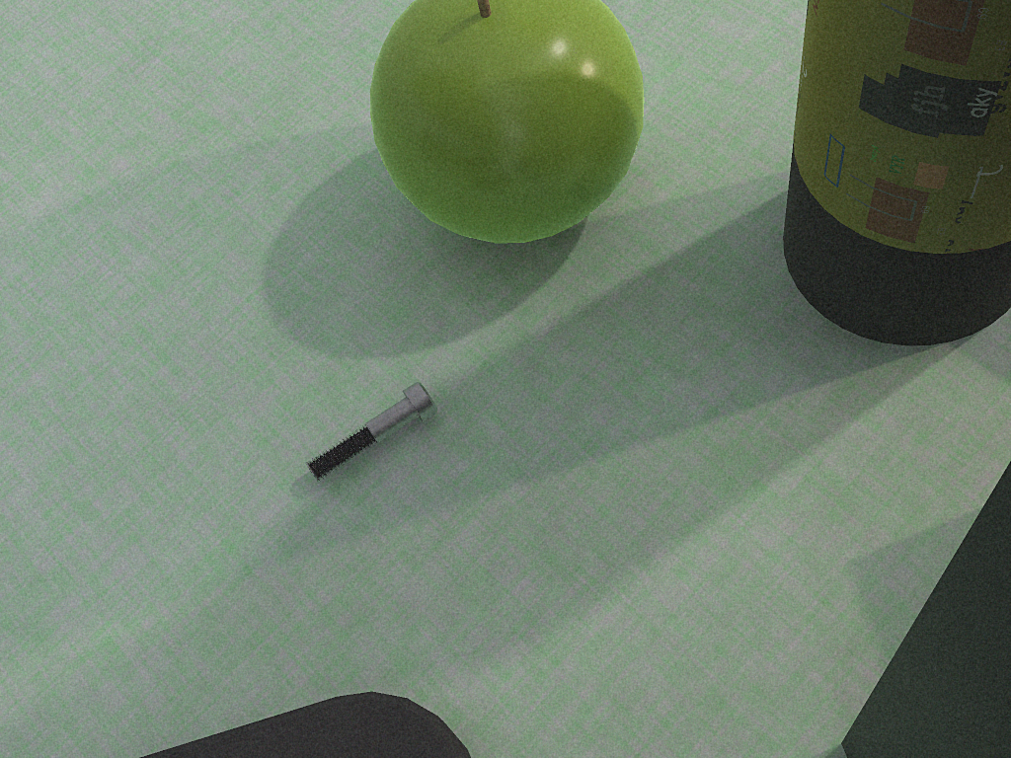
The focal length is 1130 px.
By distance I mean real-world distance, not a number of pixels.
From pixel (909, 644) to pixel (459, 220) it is 15 cm.
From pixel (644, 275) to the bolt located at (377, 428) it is 8 cm.
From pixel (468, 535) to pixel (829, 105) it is 12 cm.
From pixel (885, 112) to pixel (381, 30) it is 19 cm.
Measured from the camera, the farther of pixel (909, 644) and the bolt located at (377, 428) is the bolt located at (377, 428).
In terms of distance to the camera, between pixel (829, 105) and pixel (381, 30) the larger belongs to pixel (381, 30).
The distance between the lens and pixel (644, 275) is 29 cm.
